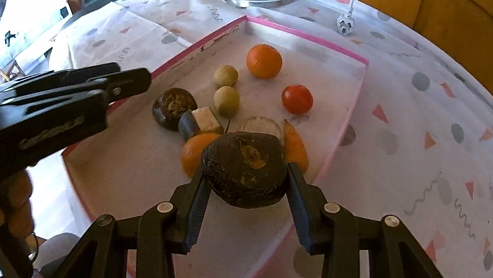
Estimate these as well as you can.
Operator: When the pink-rimmed tray at (302, 37) is moved to the dark brown fruit at (173, 108), does it go right or left in the photo?
Robot: Left.
Operator: Would a person carrying the dark brown fruit at (173, 108) over to the red tomato at (297, 99) have to move it toward the right or the left side of the photo?
Robot: Right.
Operator: is the pink-rimmed tray at (302, 37) down or up from the dark brown fruit at (173, 108) in the photo? one word answer
Robot: Up.
Operator: Is the red tomato at (297, 99) narrow enough to fit between gripper fingers opened all the way to 5 cm? True or false?
Robot: True.
